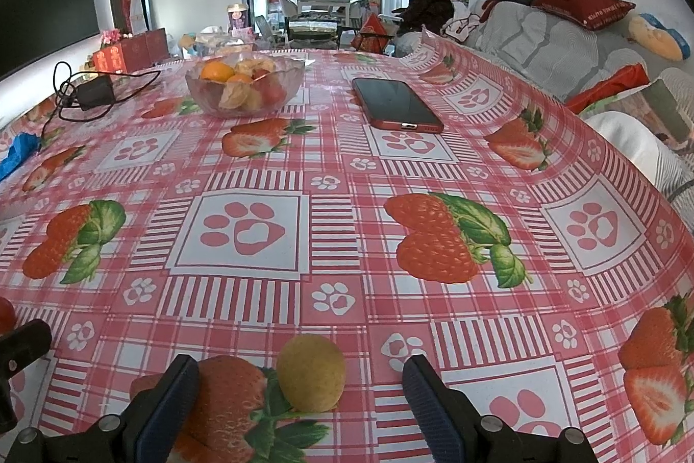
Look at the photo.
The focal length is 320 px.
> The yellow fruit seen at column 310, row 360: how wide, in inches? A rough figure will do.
1 in
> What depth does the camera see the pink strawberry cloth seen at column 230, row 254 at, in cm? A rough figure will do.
16 cm
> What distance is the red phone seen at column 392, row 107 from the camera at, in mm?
283 mm
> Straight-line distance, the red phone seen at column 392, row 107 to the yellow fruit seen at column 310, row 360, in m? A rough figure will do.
0.29 m
